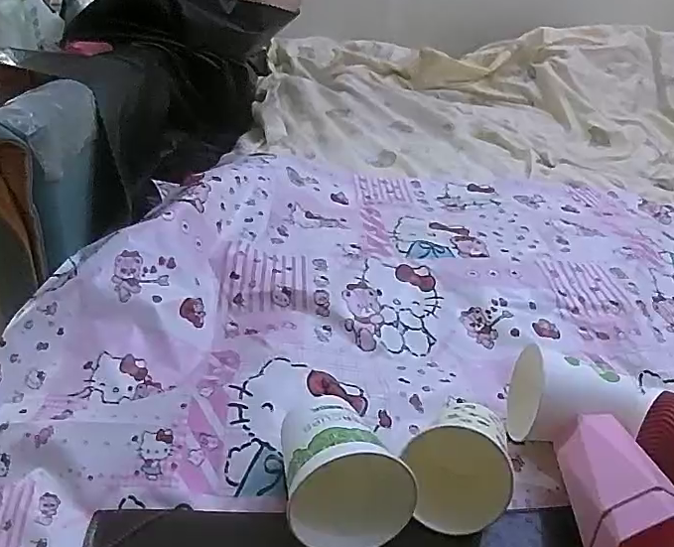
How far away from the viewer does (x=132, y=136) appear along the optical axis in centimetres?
74.7

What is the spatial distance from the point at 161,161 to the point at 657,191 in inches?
33.33

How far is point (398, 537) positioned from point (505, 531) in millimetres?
68

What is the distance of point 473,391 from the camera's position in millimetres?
474

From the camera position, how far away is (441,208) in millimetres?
802

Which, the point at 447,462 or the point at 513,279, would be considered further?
the point at 513,279

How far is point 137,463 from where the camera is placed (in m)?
0.360

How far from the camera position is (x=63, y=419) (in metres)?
0.386

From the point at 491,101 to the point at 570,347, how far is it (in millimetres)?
974

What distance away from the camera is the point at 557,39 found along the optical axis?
141.7 cm

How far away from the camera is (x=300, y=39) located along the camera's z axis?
1.545m

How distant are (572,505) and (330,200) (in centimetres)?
54.9

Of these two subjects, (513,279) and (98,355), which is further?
(513,279)

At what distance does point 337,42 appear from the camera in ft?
5.097

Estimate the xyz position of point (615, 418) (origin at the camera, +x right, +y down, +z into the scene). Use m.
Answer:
(0.190, 0.093, 0.378)

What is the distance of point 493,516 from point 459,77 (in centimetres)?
128.1

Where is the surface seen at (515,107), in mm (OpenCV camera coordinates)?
(401, -395, 1342)

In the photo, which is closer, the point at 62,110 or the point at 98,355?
the point at 98,355

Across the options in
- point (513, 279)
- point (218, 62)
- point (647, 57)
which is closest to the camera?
point (513, 279)

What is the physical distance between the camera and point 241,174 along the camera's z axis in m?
0.691

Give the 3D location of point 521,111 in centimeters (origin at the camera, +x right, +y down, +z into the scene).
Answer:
(40.7, -38.0, 131.8)

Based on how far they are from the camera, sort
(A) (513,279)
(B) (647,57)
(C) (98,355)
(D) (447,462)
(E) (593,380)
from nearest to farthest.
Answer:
(D) (447,462) < (E) (593,380) < (C) (98,355) < (A) (513,279) < (B) (647,57)

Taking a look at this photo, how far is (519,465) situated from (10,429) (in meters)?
0.362
